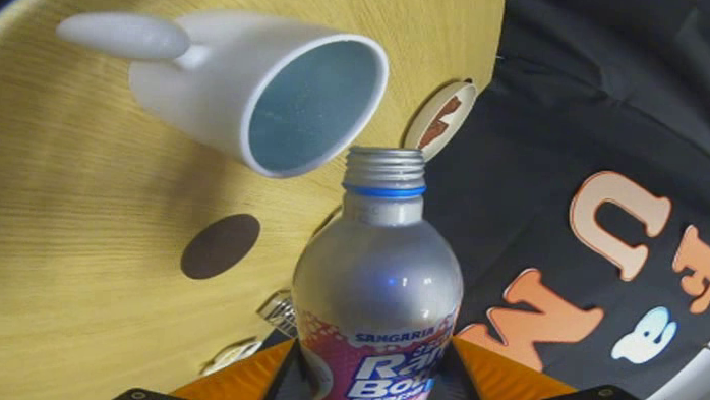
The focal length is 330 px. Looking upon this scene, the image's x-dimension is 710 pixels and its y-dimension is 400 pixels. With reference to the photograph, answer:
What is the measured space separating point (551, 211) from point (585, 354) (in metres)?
0.418

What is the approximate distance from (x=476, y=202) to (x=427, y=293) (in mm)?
614

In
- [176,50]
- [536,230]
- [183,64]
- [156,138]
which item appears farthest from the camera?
[536,230]

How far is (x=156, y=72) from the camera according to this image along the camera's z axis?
0.346 feet

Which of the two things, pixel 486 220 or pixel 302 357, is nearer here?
pixel 302 357

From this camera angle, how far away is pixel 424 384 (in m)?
0.117

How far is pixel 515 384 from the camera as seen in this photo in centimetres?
8.6

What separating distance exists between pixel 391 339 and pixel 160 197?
0.569ft

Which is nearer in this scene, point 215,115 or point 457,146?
point 215,115

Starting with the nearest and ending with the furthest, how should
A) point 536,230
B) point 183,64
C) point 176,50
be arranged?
point 176,50, point 183,64, point 536,230

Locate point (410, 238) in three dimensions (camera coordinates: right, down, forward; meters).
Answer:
(0.018, 0.014, 0.105)

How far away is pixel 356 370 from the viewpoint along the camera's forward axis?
0.105 metres

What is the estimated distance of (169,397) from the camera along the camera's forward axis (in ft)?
0.223

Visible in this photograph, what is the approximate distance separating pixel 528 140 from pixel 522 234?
243mm

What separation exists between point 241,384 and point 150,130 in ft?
0.490

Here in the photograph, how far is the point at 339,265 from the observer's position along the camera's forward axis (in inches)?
3.99

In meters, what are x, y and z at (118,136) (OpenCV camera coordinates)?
(-0.122, -0.040, 0.133)

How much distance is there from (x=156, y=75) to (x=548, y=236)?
73.4 centimetres

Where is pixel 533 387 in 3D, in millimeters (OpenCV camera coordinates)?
(61, 73, 81)

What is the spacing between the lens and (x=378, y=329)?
9.7 cm

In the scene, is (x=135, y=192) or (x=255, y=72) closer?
(x=255, y=72)

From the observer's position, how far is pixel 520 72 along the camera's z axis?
683 millimetres

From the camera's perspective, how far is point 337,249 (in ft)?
0.342
